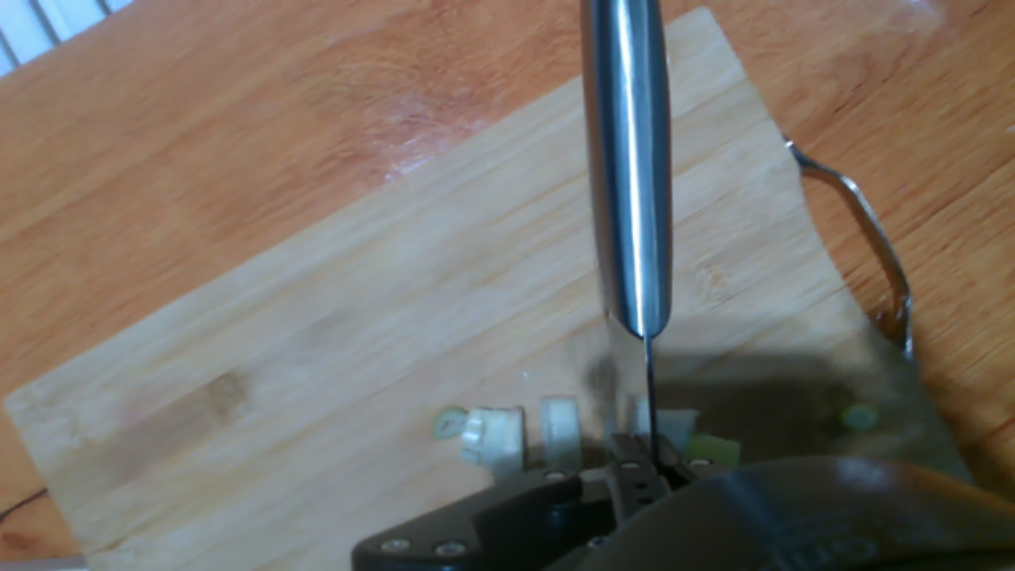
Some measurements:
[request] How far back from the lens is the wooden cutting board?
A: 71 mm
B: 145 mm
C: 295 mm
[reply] C
